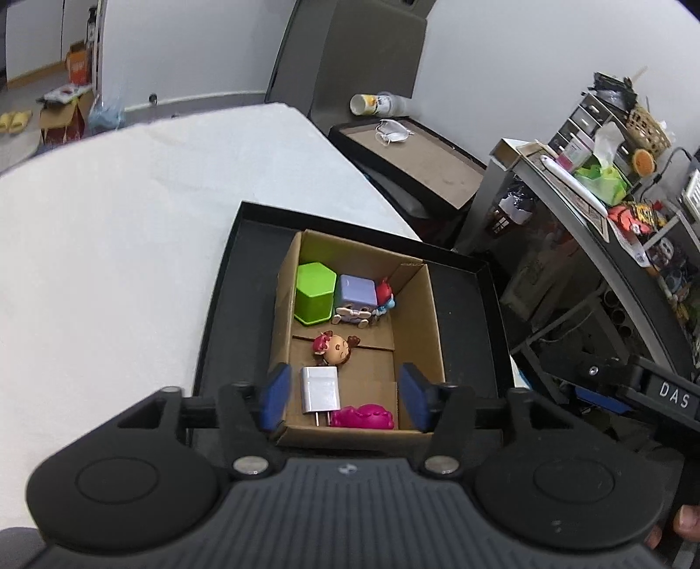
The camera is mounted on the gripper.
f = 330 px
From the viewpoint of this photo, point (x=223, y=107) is 136.8 cm away.
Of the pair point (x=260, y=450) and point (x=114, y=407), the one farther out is point (x=114, y=407).
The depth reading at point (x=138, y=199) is 39.0 cm.
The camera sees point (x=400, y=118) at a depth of 89.5 cm.
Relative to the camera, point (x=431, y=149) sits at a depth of 85.7 cm.
